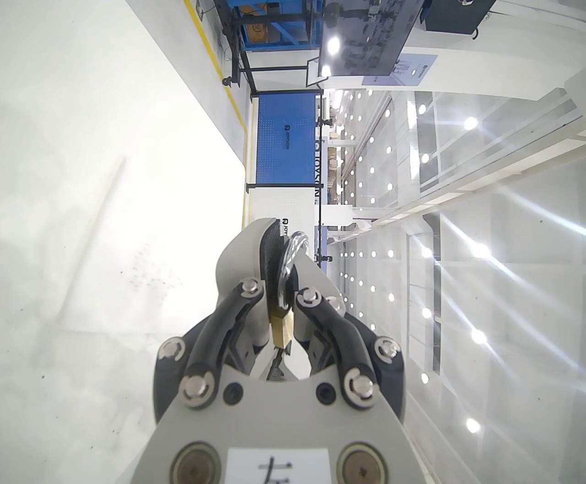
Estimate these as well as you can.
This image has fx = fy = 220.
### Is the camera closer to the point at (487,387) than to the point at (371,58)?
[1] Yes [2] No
2

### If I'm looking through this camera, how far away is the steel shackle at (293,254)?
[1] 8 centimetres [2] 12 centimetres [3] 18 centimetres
2

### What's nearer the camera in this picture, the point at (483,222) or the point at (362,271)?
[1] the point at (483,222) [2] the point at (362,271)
1

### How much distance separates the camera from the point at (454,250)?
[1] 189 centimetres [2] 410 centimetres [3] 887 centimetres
2

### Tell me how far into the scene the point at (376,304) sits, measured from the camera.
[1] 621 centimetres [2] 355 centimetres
1

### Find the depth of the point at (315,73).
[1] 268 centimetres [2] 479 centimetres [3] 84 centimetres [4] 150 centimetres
1

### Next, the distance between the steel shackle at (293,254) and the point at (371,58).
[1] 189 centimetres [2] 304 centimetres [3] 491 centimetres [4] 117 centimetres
2

